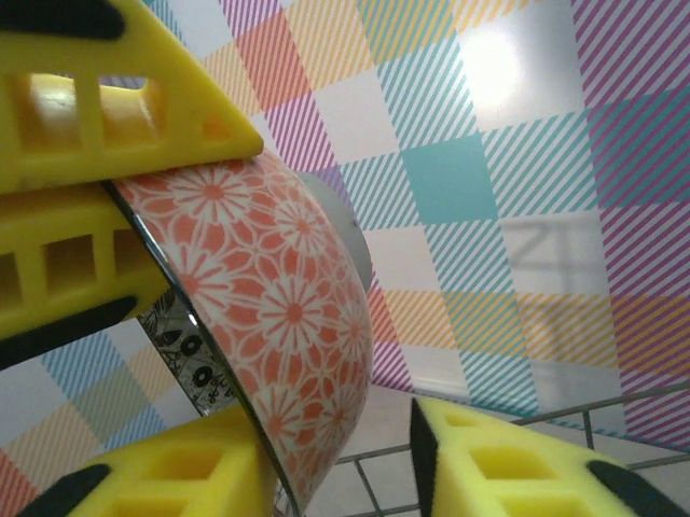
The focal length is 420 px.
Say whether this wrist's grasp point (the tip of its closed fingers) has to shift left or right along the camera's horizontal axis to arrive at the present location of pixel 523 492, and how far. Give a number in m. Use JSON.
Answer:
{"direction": "right", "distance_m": 0.023}

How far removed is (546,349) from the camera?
46.5cm

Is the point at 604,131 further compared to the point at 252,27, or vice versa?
the point at 252,27

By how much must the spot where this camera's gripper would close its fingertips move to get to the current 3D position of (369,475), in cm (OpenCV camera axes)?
(3.4, 22.5, 41.5)

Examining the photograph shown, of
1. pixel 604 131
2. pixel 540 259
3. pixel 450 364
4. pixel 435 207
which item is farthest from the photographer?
pixel 450 364

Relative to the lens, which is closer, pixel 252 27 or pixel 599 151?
pixel 599 151

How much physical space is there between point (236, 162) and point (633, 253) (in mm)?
398

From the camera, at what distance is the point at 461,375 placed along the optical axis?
0.555m

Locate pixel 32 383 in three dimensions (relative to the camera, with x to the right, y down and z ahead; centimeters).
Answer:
(-41.2, 16.7, 56.3)

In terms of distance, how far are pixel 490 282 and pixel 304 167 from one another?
0.264m

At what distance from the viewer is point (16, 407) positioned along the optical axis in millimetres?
549

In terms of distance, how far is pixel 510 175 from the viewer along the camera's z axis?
1.300ft

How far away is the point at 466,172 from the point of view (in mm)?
420

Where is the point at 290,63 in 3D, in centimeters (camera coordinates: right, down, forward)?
(-5.5, -22.2, 47.4)

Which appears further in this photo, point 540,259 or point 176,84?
point 540,259

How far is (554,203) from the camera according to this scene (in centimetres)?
38.5

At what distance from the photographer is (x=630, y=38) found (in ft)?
0.984

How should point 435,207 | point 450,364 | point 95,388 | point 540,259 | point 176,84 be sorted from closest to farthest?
point 176,84 < point 540,259 < point 435,207 < point 450,364 < point 95,388

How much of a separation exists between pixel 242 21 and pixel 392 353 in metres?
0.472

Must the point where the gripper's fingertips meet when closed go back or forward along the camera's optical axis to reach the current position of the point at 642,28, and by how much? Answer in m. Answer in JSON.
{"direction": "forward", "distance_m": 0.201}

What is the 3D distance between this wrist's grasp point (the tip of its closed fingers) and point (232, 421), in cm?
2.7

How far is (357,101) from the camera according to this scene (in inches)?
17.75

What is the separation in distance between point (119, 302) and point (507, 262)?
0.424m

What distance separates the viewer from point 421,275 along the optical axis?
1.694 feet

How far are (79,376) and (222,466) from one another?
665 mm

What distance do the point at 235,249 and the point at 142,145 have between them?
0.84 inches

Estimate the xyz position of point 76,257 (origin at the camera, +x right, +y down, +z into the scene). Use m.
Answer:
(-0.044, 0.000, 0.070)
